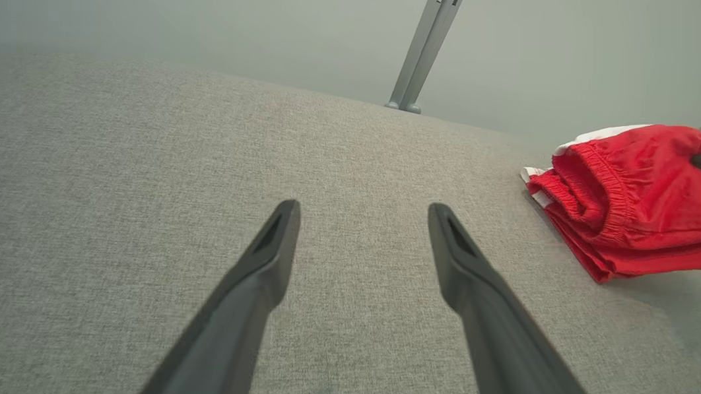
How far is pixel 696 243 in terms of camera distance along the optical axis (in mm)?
257

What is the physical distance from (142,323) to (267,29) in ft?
1.768

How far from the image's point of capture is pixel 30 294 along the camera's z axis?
149 mm

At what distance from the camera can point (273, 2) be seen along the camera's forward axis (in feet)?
1.735

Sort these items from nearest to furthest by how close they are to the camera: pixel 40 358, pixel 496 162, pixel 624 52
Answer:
1. pixel 40 358
2. pixel 496 162
3. pixel 624 52

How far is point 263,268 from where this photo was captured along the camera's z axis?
8.1cm

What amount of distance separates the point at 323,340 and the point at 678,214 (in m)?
0.314

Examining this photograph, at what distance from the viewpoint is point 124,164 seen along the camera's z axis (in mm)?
220

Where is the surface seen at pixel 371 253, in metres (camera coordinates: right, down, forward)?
(0.015, 0.039, 0.225)

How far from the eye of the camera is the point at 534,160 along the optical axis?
1.365ft

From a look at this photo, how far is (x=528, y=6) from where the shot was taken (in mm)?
625

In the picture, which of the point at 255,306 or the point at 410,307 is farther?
the point at 410,307

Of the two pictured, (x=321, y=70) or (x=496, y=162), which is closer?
(x=496, y=162)

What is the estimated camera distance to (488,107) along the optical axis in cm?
79.0

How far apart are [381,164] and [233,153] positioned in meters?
0.131

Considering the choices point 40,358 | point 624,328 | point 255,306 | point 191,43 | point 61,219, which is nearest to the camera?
point 255,306

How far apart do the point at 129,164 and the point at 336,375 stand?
19.3 cm

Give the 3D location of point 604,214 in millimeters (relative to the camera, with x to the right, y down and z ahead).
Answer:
(224, 16, 275)

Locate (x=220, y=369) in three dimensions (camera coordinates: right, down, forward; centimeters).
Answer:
(-2.5, 3.3, 6.2)

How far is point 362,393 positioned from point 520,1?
0.742 m

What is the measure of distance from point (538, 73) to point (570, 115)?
18.7cm

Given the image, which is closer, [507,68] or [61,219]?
[61,219]

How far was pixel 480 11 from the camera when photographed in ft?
2.044
